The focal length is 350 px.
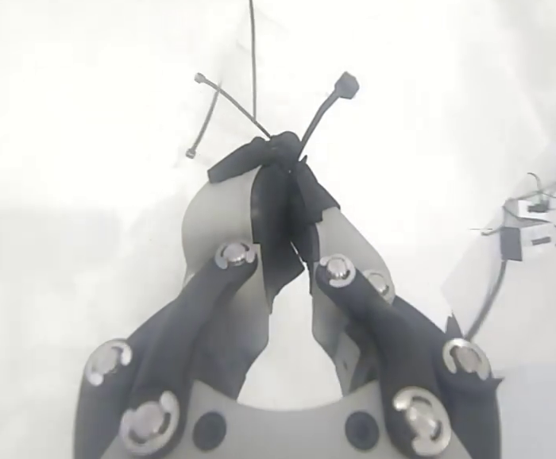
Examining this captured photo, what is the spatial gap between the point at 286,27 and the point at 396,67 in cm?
11.7

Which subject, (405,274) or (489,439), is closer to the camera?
(489,439)

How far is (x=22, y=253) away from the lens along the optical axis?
8.14 inches

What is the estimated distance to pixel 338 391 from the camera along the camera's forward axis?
30.4 centimetres

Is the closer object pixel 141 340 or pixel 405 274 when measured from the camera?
pixel 141 340

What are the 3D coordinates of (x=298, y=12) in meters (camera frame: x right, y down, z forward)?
(0.017, -0.178, 0.263)

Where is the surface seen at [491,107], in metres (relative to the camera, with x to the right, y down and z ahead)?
(0.240, -0.139, 0.367)

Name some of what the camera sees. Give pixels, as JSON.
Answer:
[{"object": "black zip tie", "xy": [325, 112]}]

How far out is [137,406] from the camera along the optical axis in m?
0.068

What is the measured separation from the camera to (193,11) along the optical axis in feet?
0.753

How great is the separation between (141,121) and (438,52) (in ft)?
0.969

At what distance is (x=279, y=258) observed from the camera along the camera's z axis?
0.393 feet

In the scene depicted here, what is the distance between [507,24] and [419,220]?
27.3 cm

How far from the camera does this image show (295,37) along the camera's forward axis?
0.263 m

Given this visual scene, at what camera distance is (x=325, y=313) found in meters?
0.092

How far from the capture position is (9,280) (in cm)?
20.6

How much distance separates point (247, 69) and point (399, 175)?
16.7 cm

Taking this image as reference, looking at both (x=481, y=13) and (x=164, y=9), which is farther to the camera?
(x=481, y=13)
